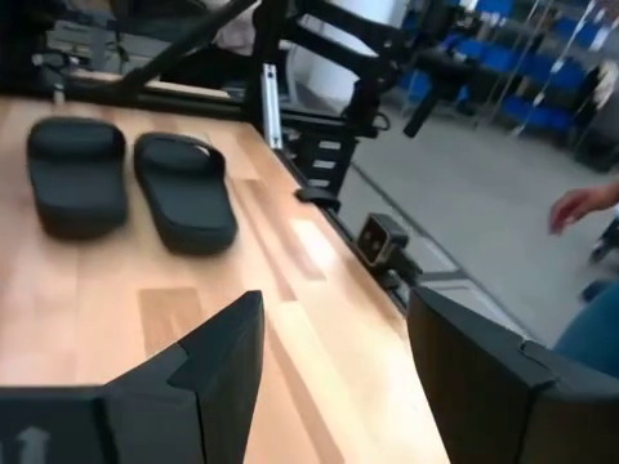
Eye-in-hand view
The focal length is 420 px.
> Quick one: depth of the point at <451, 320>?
84 mm or so.
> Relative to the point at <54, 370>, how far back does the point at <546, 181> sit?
About 3653 mm.
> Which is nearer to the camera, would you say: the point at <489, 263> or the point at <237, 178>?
The point at <237, 178>, I think.
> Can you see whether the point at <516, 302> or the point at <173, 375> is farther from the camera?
That's the point at <516, 302>.
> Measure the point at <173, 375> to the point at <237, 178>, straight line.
They're about 521 mm apart.
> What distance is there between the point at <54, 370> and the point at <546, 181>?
They're about 4388 mm apart.
